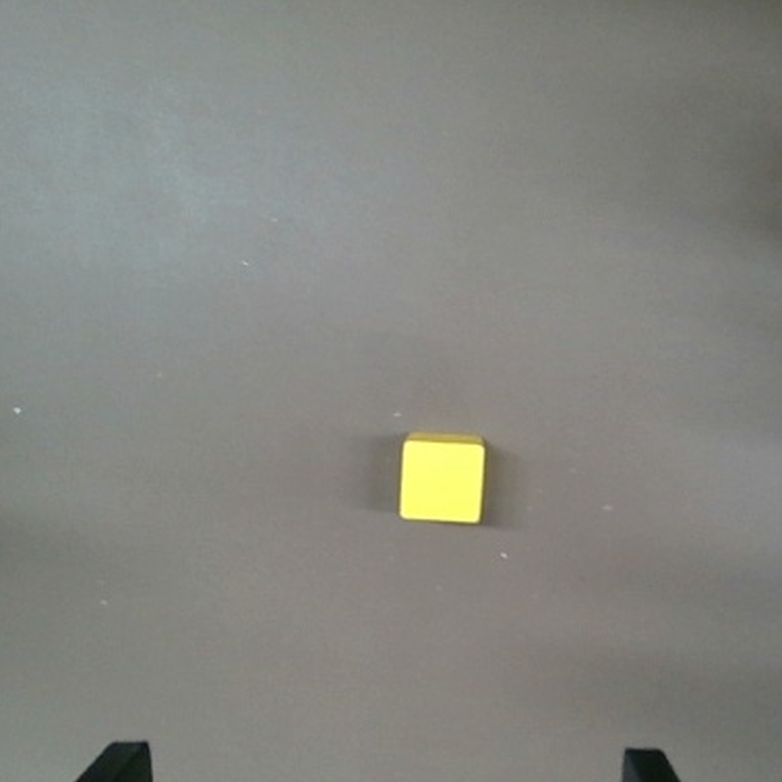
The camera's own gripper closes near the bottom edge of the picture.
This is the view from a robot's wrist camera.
The horizontal offset in the image from the tool tip to the yellow block at pixel <439, 464> is 1 centimeter right.
The z-distance from the camera to the yellow block at pixel <439, 464> is 50 centimeters.
According to the wrist camera, the yellow block at pixel <439, 464> sits relative to the claw's center line at 3 centimeters up.
